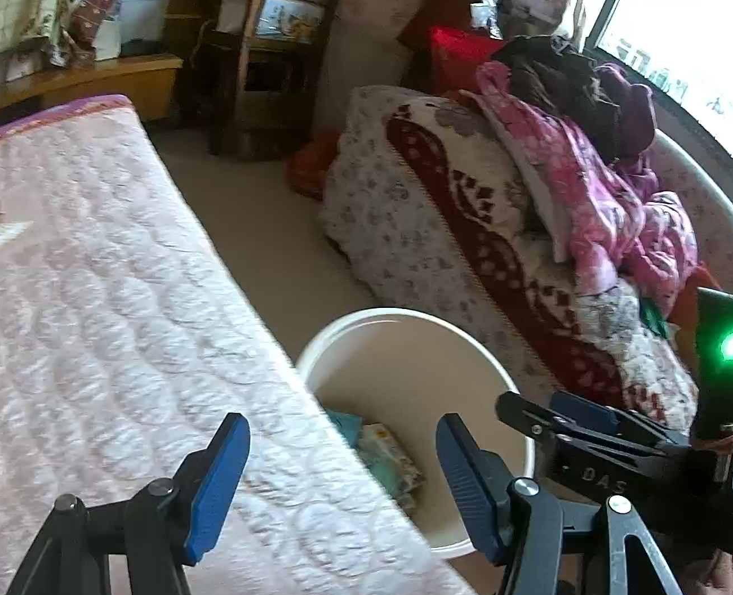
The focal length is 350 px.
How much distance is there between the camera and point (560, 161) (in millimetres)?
526

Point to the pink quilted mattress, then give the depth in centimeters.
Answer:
(60, 282), 17.0 centimeters

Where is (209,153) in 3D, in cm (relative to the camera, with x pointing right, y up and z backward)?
(-63.1, 61.2, -124.1)

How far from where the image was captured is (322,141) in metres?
1.211

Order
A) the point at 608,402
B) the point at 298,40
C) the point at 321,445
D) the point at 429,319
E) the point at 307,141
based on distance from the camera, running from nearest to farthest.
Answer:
1. the point at 321,445
2. the point at 429,319
3. the point at 608,402
4. the point at 298,40
5. the point at 307,141

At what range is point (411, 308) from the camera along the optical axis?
819 mm

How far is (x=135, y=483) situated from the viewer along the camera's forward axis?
0.384ft

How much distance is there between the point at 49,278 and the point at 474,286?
63.4 cm

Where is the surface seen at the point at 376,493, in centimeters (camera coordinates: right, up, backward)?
(0.7, -10.3, -16.2)

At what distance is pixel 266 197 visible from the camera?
1.127 m

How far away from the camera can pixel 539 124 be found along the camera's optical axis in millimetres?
527

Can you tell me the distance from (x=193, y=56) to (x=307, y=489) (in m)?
1.700

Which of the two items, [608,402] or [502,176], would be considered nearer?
[608,402]

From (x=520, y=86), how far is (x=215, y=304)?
68.4cm

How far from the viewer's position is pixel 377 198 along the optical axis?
0.802m

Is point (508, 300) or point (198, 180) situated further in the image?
point (198, 180)

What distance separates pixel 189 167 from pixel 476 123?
103.7 centimetres

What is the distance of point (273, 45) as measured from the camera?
103.3 centimetres
